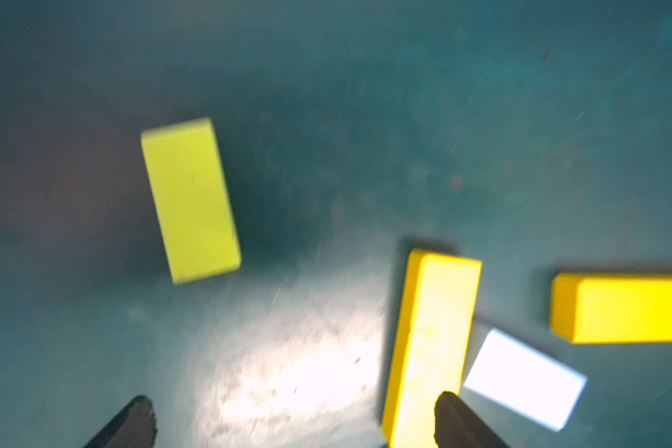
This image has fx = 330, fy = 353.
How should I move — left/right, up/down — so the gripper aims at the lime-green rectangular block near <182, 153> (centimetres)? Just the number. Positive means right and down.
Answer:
(-4.6, -4.4)
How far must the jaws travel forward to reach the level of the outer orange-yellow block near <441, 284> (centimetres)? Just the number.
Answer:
6.3
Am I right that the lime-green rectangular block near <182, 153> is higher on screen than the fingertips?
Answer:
yes
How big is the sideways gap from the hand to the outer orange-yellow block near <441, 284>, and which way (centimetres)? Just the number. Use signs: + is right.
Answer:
+7.1
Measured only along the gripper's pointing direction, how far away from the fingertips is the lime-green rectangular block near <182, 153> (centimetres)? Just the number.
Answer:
7.0
